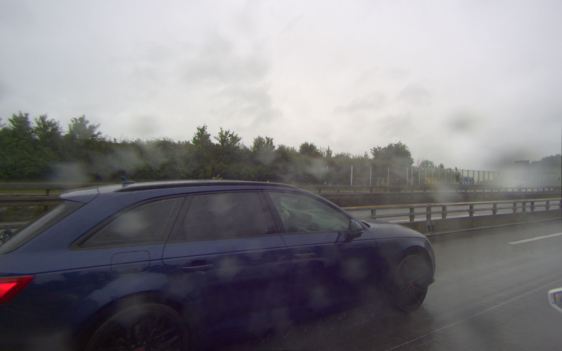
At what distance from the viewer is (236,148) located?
41326mm

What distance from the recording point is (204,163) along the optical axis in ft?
126

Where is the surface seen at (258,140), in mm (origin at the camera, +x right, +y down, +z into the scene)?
(-3692, -5289, 43076)

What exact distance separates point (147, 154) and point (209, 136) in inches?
327

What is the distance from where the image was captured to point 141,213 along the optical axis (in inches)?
86.6

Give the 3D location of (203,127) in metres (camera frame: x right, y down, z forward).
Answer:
(-11.11, -6.74, 40.18)

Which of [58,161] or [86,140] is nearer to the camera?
[58,161]

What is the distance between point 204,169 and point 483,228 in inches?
1259

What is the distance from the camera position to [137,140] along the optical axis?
39.9 metres

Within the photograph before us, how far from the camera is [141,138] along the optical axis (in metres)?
36.9

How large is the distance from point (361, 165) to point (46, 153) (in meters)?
42.2

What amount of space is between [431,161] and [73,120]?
7861 cm

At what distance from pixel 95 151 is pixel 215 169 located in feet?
44.6

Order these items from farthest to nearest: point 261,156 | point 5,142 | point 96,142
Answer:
1. point 261,156
2. point 96,142
3. point 5,142

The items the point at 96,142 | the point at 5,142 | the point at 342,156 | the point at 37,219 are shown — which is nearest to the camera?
the point at 37,219

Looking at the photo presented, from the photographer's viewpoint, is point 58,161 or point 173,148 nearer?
point 58,161

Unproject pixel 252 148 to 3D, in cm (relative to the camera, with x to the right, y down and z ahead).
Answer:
(-453, -425, 4304)

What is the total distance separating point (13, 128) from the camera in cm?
2908

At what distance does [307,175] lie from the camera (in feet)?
150

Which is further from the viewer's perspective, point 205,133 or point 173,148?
point 205,133

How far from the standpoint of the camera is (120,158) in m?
32.5

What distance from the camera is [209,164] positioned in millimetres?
37880

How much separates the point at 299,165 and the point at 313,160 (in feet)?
14.7
